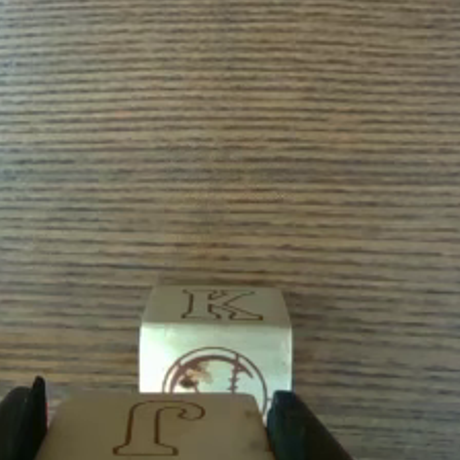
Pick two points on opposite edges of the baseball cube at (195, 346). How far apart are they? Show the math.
Real size ≈ 3.0 cm
Edge pixels: (140, 344), (289, 351)
Apparent size = √((289 - 140)² + (351 - 344)²) = 149 px
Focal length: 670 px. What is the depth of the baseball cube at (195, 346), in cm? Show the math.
Depth = focal length · real size / apparent size = 670 · 3.0 / 149 = 13.5 cm
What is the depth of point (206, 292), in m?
0.156
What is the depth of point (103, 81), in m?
0.158
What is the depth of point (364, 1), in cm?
15.0
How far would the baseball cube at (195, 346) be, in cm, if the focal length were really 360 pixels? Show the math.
Depth = focal length · real size / apparent size = 360 · 3.0 / 149 = 7.2 cm
